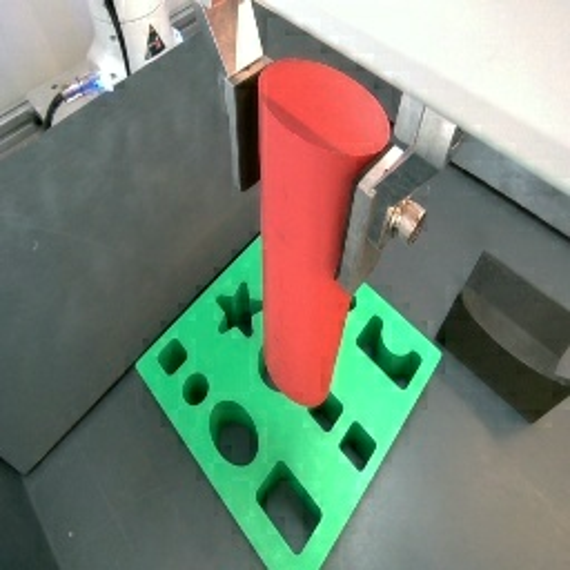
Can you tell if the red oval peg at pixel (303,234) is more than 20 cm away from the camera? No
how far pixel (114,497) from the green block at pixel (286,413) About 19.1 cm
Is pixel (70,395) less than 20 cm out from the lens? No
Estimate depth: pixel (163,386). About 35.6 cm
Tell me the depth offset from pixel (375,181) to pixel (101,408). About 28.5 cm
